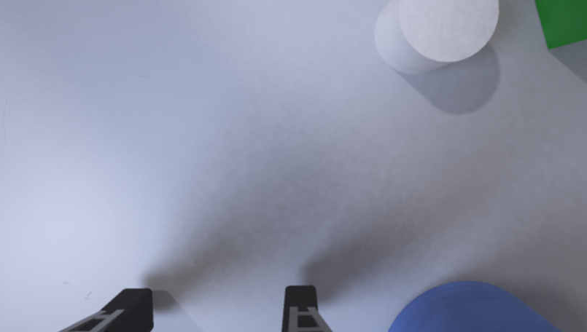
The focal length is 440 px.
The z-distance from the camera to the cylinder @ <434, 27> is 12.0 cm.
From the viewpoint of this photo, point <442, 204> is 15.7 cm away.
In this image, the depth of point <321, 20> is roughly 15.0 cm.
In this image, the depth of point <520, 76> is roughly 15.3 cm.
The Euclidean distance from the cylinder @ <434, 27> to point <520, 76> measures 5.3 cm.
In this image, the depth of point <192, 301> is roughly 15.9 cm.
